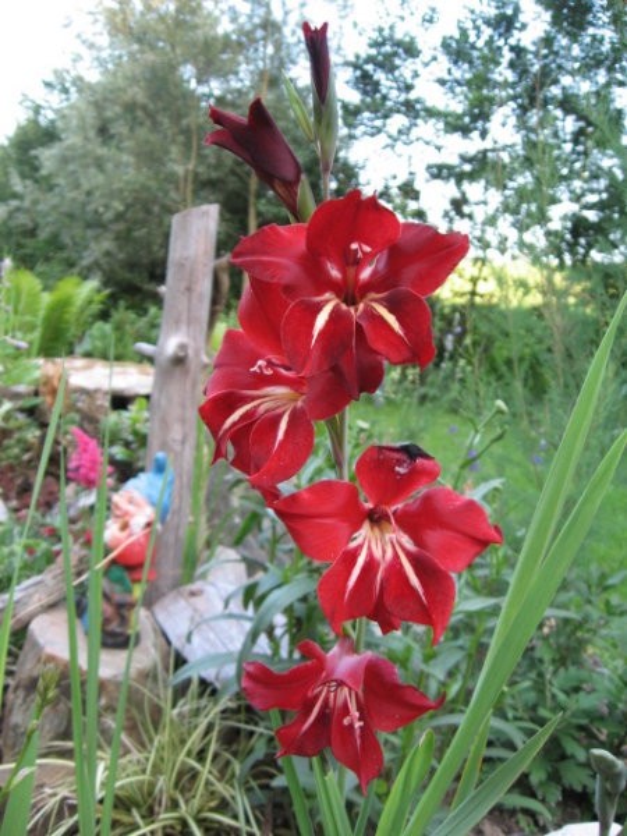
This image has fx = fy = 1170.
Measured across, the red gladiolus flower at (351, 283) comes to 10 cm.
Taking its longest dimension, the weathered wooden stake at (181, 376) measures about 61 cm.
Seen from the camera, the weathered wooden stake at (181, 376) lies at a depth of 182 cm.
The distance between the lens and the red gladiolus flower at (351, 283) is 61 cm.
